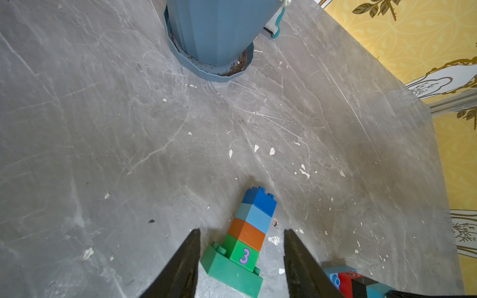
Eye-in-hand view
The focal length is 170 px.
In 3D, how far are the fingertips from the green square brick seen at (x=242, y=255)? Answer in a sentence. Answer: From the end effector fingertips to the green square brick seen at (x=242, y=255) it is 100 mm.
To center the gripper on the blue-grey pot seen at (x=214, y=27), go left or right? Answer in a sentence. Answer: To center on the blue-grey pot seen at (x=214, y=27), the arm must translate left.
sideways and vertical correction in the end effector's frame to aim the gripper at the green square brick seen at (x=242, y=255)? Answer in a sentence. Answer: The sideways and vertical offset from the gripper's axis to the green square brick seen at (x=242, y=255) is 3 mm right and 89 mm down.
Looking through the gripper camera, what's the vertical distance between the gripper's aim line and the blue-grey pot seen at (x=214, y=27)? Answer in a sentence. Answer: In the end effector frame, the vertical misalignment between the approach axis and the blue-grey pot seen at (x=214, y=27) is 111 mm up.
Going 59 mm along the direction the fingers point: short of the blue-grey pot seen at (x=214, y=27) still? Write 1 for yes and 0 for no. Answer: 1
